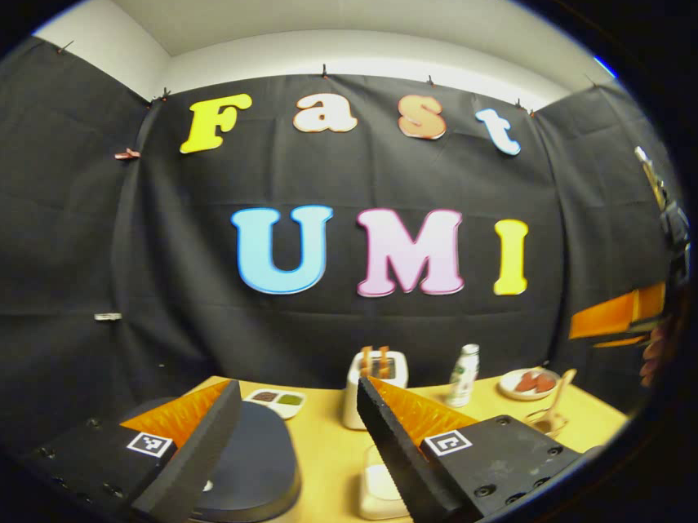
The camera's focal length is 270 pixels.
Operator: Identify the one closer to the camera: the small divided dish at 276,400 or the yellow tabletop at 331,454.
Robot: the yellow tabletop
Operator: Along the viewing direction, how far away is the white toaster at 349,404?
Robot: about 50 cm
Operator: Which would the camera see as farther away: the point at 215,414 or the point at 153,192?
Robot: the point at 153,192
Operator: What's the z-distance of the point at 166,354 from the camera?
Robot: about 74 cm
Operator: Could you estimate how far the point at 482,194 is from the camera?
Robot: about 82 cm
Operator: At what distance from the camera does the point at 264,365 appear?
Robot: about 77 cm
Operator: How far away from the viewer does the point at 107,409 sit?
Robot: about 49 cm
